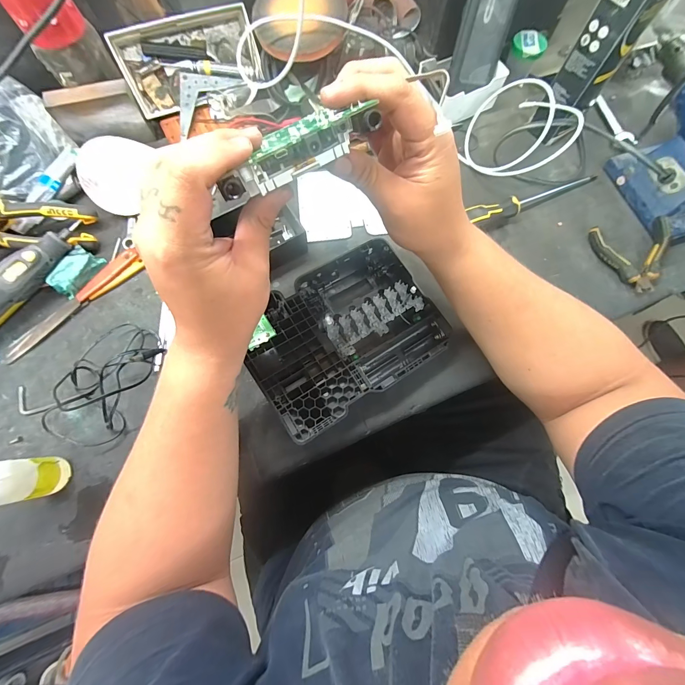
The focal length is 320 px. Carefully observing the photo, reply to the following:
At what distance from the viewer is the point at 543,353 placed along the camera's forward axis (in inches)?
12.05

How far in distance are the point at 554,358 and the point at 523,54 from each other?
485mm

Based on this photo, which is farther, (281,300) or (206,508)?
(281,300)

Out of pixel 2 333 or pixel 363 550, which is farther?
pixel 2 333

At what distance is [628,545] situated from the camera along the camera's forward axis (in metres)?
0.21

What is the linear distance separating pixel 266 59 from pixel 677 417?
0.61m

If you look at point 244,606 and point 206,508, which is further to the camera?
point 244,606

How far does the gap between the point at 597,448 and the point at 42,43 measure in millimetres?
712

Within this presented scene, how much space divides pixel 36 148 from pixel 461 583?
68.2cm

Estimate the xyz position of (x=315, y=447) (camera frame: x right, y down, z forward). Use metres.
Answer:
(-0.030, 0.115, 0.353)

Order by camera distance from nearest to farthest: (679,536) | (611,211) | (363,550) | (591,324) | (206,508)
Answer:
(679,536) < (206,508) < (591,324) < (363,550) < (611,211)

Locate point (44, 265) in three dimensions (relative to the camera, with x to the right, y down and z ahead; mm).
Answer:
(-345, -89, 371)

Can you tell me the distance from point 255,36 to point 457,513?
25.65 inches

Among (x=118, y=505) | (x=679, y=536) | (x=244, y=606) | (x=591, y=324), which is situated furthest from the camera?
(x=244, y=606)

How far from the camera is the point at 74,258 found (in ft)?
1.27

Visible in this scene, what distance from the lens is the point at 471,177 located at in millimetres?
464

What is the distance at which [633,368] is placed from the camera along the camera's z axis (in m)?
0.31

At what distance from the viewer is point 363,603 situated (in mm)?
239

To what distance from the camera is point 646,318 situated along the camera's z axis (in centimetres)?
123.7

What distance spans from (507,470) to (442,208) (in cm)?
43.8

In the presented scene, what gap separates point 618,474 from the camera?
0.834 ft

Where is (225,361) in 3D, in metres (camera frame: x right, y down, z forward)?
(-0.087, 0.014, 0.239)

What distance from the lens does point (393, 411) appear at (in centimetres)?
36.6
